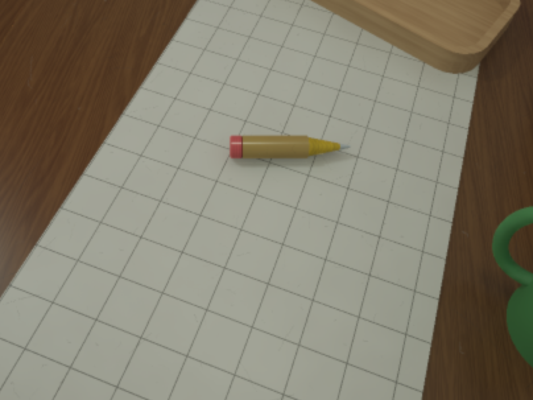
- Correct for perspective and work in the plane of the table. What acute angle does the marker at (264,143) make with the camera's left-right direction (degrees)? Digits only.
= 3
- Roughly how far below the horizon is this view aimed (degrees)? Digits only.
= 59
